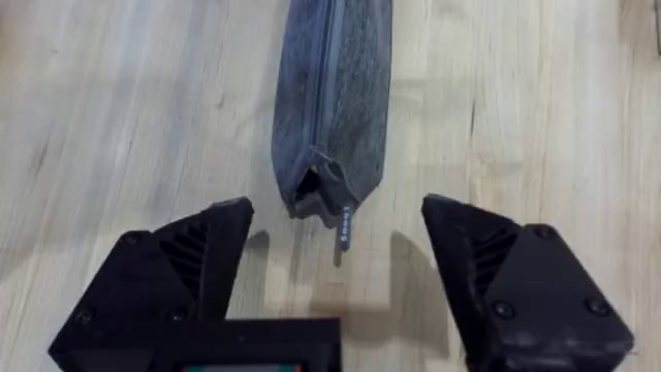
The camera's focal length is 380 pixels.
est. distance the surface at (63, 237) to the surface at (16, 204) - 0.04 metres
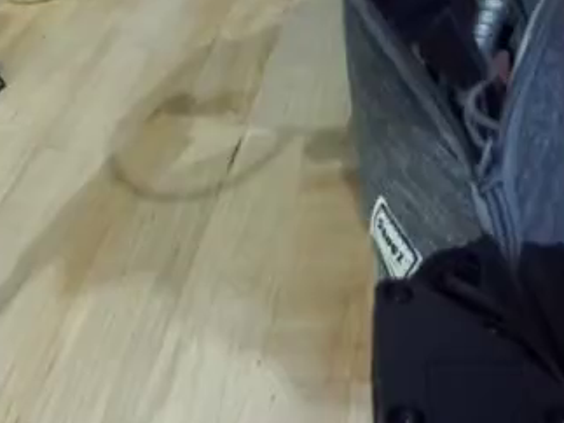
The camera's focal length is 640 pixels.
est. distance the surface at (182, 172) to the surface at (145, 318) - 0.10 metres
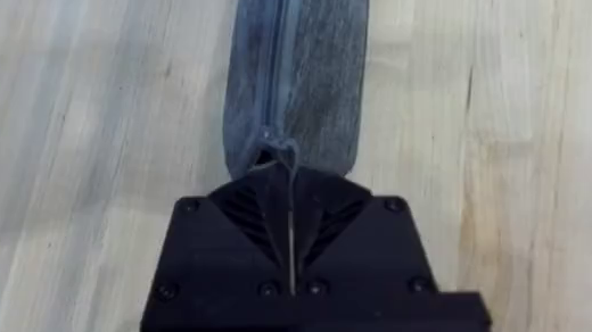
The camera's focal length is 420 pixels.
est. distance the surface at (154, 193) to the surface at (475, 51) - 0.24 metres
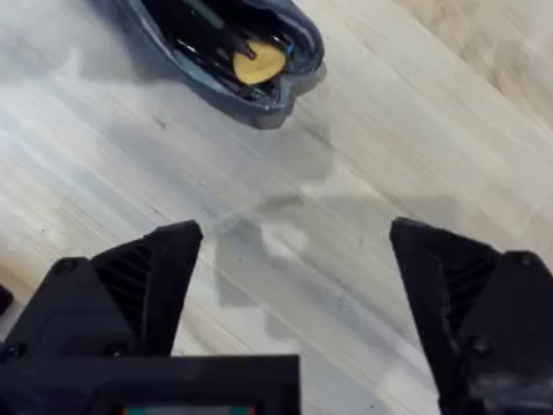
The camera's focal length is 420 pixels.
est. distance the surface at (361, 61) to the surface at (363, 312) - 0.22 metres
